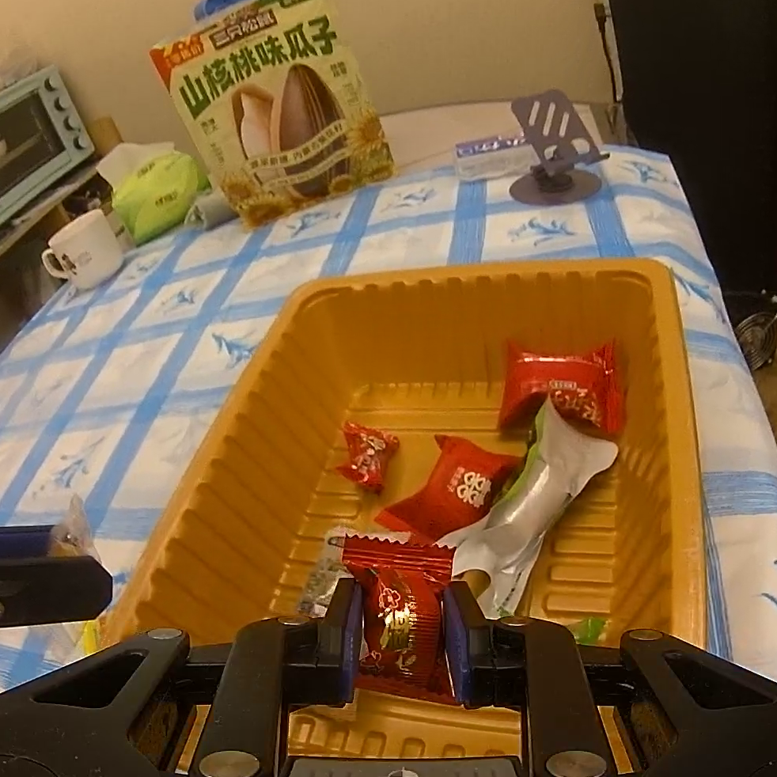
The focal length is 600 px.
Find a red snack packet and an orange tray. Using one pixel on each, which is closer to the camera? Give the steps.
Red snack packet: at (585, 389), depth ≈ 28.5 cm
Orange tray: at (405, 354), depth ≈ 34.9 cm
Depths: 28.5 < 34.9
Closer: red snack packet
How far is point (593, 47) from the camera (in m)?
0.958
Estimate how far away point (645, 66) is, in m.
0.718
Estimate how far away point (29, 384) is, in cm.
55.3
